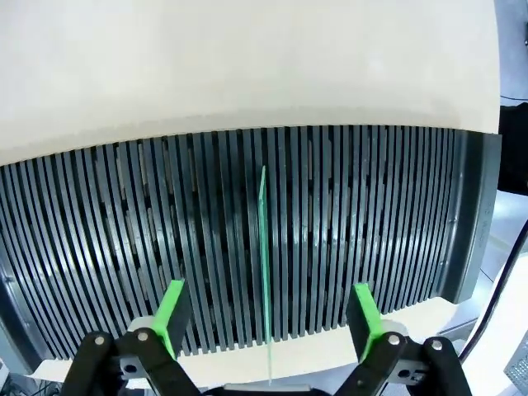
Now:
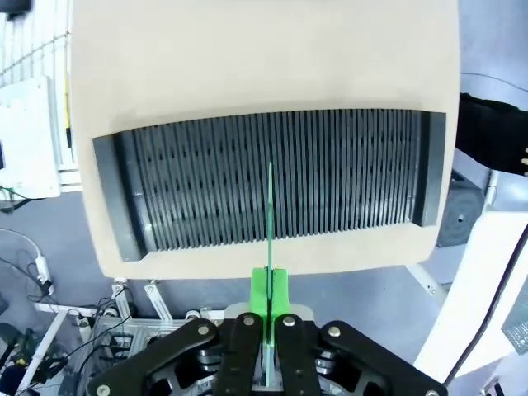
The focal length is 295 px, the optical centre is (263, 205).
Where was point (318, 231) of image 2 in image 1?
[304, 329]
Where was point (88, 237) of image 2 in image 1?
hidden
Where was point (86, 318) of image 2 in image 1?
hidden
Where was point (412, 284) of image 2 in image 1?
hidden
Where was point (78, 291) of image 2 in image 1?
hidden
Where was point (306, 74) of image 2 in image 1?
[287, 60]
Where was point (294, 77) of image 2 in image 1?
[266, 63]
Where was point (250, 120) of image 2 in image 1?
[177, 144]
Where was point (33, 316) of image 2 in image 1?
out of view
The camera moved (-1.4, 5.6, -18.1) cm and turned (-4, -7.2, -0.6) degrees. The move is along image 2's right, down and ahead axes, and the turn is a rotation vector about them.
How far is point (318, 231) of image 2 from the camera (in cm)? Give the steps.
Same point in image 1: (304, 329)
Lens distortion: too large to triangulate
Estimated depth ≈ 43.0 cm
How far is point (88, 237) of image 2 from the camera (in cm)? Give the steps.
Same point in image 1: hidden, so can't triangulate
Estimated depth ≈ 133.8 cm
